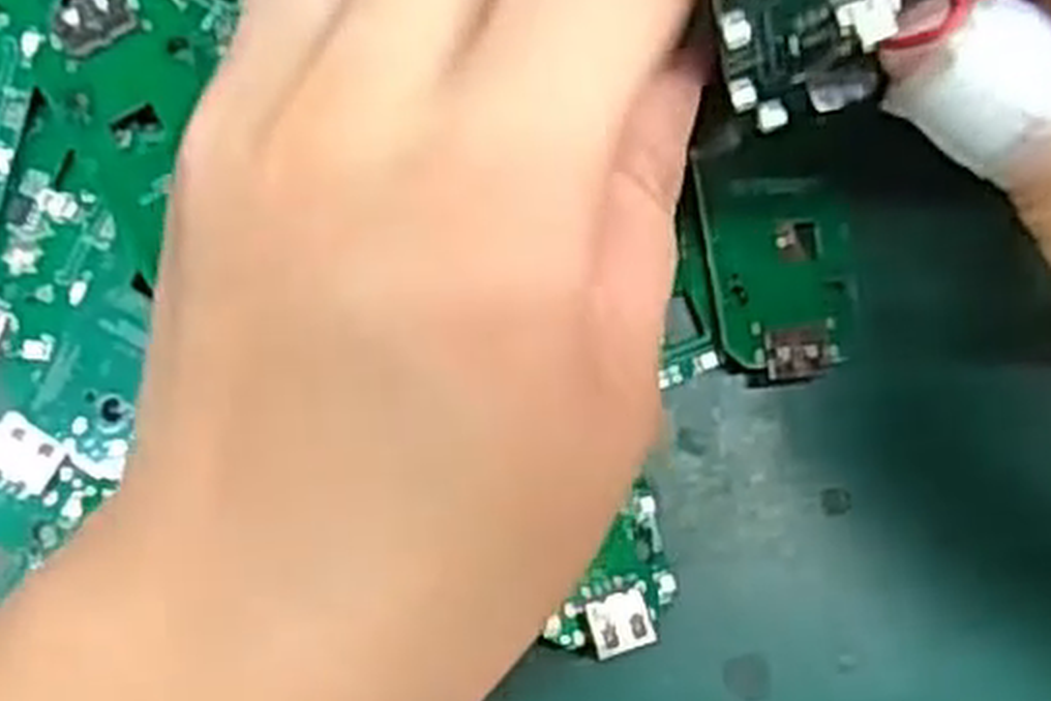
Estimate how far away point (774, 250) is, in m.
0.27
